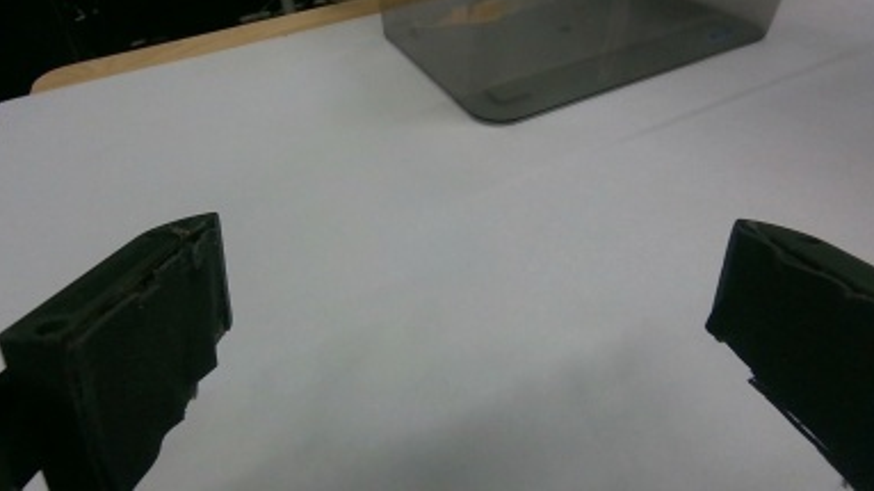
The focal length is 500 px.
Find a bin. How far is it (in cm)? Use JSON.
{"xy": [592, 21], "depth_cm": 25.6}
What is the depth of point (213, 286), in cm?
8.4
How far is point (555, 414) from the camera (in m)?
0.158
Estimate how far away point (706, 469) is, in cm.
14.2
